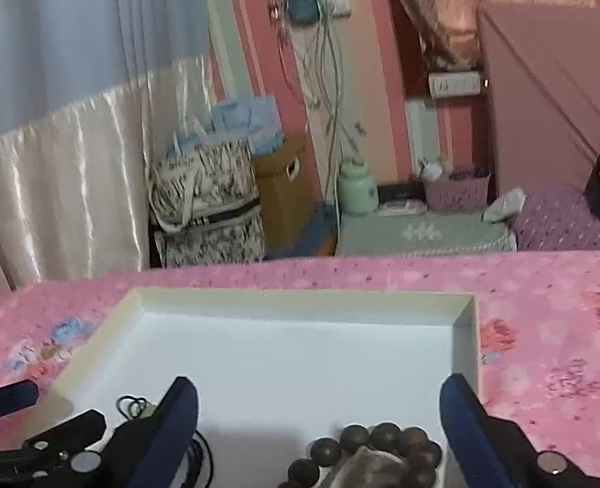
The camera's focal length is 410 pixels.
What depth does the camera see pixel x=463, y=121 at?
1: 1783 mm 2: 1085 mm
2
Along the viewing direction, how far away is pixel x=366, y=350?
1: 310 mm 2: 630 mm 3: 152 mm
1
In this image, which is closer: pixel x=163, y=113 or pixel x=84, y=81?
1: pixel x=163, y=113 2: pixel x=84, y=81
2
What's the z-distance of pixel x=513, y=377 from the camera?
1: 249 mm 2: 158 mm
1
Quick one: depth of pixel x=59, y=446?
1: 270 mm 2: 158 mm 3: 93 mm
2
